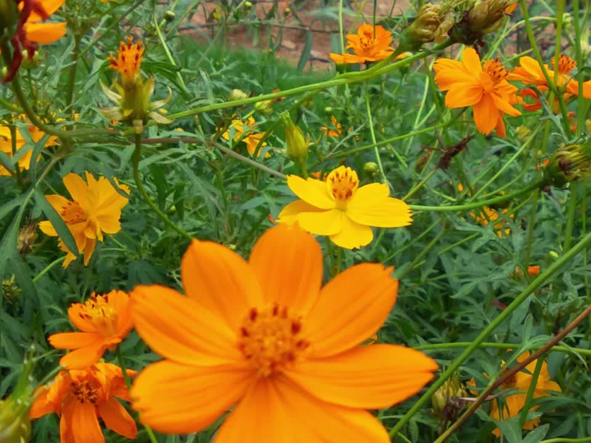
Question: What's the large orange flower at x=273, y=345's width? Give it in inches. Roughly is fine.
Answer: 2 inches

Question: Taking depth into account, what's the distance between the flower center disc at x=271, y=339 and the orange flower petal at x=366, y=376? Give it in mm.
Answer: The distance is about 20 millimetres.

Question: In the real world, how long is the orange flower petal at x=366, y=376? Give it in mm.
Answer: Roughly 28 millimetres at its longest.

